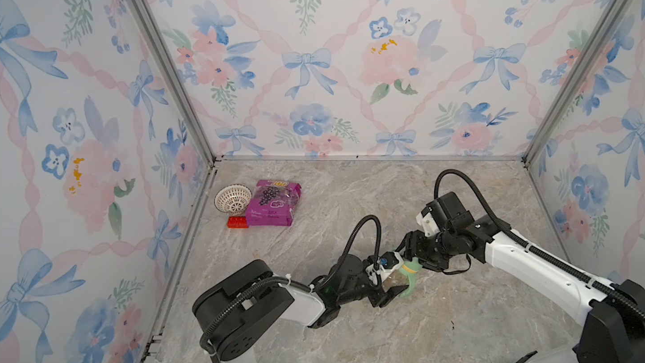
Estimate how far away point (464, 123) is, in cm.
116.5
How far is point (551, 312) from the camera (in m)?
0.881
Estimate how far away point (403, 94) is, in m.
1.076
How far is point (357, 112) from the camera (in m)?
1.125
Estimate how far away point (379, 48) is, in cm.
95.7
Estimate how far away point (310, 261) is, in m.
0.979
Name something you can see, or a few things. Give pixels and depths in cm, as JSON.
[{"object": "white mesh basket", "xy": [233, 198], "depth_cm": 109.6}, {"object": "red toy brick", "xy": [233, 221], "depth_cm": 104.2}, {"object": "purple snack bag", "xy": [272, 202], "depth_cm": 102.3}]
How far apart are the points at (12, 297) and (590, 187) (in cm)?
131.8
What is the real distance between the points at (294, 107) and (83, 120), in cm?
58.2
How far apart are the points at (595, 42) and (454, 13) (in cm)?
39.6
